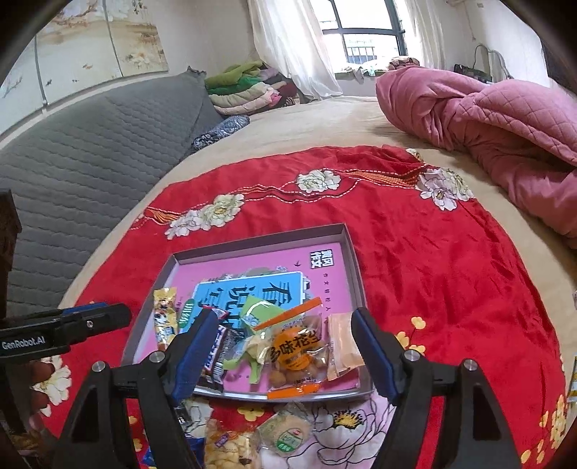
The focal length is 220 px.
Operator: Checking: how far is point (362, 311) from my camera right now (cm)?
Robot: 10.6 cm
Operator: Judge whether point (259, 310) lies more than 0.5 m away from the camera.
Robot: No
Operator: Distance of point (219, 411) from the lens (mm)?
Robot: 176 mm
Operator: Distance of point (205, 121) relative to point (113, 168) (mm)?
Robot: 906 mm
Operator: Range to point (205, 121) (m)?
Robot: 1.307 m
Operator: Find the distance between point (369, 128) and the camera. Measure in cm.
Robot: 68.7 cm
